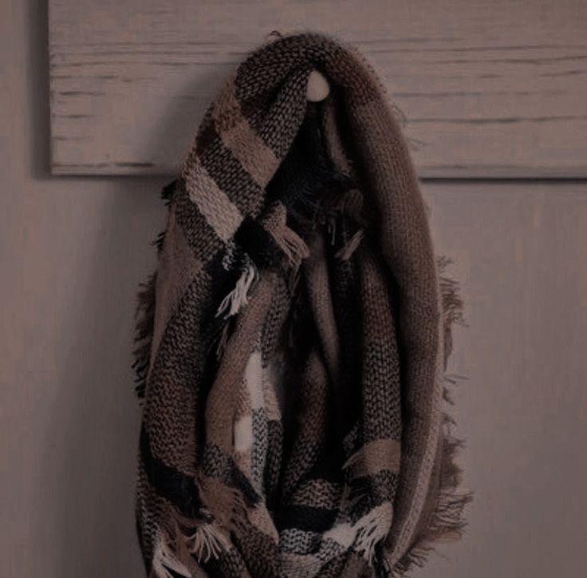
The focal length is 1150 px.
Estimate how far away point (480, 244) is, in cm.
86.6
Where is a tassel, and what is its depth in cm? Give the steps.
Position in the image: (238, 293)
Endpoints: (224, 316), (254, 267)
Size in the image = √((254 − 224)² + (316 − 267)²) = 57 px
Physical size ≈ 4.0 cm
Depth = focal length × physical size / size in the image = 1150 × 4.0 / 57 = 80.7 cm
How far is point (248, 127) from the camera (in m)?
0.776
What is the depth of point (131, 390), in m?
0.903
